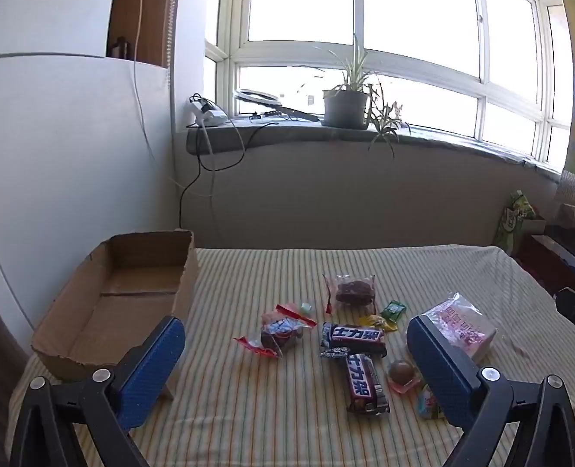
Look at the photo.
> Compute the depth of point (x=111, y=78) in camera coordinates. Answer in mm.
373 millimetres
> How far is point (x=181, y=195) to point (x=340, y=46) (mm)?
1179 millimetres
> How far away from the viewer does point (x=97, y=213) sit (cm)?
40.4 centimetres
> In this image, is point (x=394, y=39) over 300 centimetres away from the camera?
no
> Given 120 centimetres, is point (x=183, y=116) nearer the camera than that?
yes
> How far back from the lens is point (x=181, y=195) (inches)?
30.1 inches
